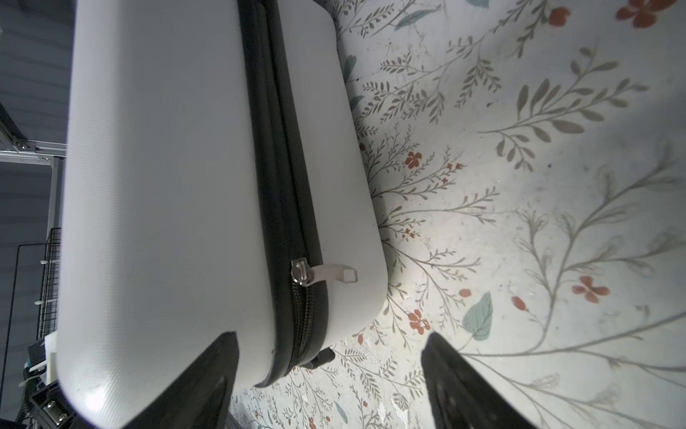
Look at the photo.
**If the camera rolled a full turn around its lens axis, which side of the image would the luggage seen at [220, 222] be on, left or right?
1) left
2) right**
1

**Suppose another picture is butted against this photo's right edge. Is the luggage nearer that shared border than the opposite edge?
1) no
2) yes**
1

